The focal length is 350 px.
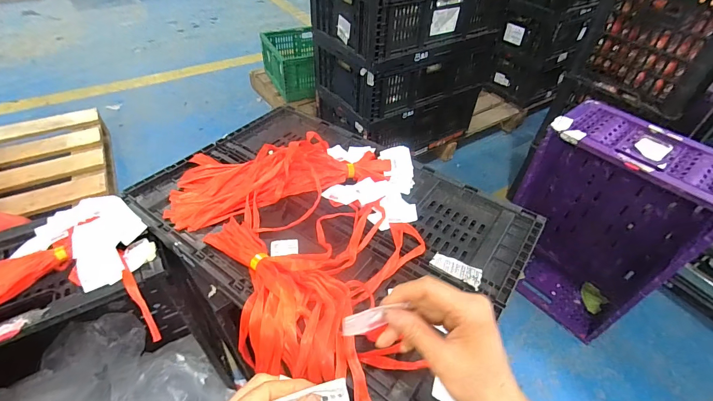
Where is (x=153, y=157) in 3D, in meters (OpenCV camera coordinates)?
(-0.929, -0.198, 1.594)

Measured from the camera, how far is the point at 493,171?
158.9 centimetres

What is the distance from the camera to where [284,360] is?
41.4 cm

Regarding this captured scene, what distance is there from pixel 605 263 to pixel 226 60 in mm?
2326

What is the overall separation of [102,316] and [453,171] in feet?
4.50

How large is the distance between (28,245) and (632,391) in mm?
1448

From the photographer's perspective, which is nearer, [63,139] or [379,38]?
[379,38]

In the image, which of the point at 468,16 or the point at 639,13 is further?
the point at 468,16

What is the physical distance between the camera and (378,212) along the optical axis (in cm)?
56.3

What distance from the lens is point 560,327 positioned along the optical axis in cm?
109.3

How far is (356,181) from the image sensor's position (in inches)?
24.58

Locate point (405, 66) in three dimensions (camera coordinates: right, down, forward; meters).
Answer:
(0.161, -0.437, 1.139)

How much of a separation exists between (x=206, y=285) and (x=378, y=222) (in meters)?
0.27

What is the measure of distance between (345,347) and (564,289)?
1065 mm

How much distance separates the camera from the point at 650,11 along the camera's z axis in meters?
0.88

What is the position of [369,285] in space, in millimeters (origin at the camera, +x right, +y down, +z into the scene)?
(17, 116, 480)

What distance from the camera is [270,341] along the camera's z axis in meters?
0.42

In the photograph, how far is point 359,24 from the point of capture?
1051mm

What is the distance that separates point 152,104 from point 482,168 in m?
1.79

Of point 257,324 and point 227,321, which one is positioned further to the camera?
point 227,321

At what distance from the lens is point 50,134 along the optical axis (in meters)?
1.49

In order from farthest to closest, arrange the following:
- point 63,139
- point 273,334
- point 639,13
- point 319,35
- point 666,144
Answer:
point 63,139 > point 319,35 > point 639,13 > point 666,144 > point 273,334

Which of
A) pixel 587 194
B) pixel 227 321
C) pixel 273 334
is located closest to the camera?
pixel 273 334
